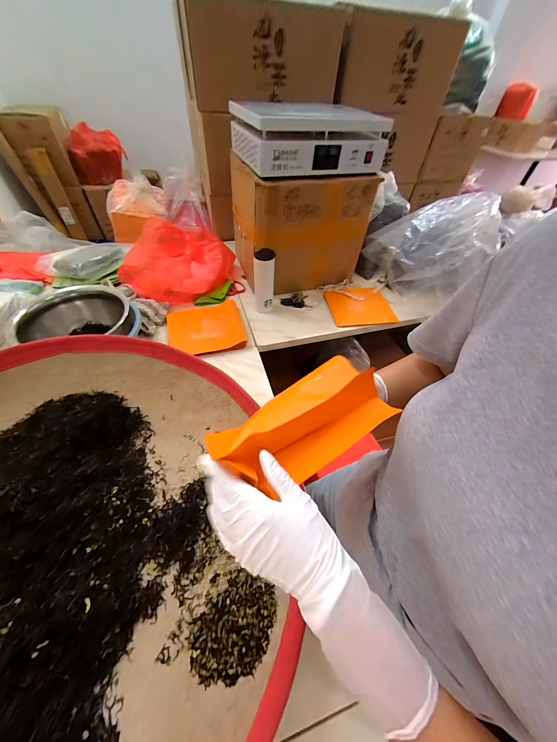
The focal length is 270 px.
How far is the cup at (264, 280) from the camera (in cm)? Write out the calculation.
Endpoints: (264, 248), (264, 313)
True span ≈ 22.7 cm
Apparent span = 313 - 248 = 65 px
Distance = focal length * true span / apparent span = 270 * 22.7 / 65 = 94.3 cm
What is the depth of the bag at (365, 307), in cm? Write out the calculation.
Endpoints: (323, 292), (398, 321)
True span ≈ 31.6 cm
Apparent span = sqrt((398 - 323)^2 + (321 - 292)^2) = 80 px
Distance = focal length * true span / apparent span = 270 * 31.6 / 80 = 106.7 cm
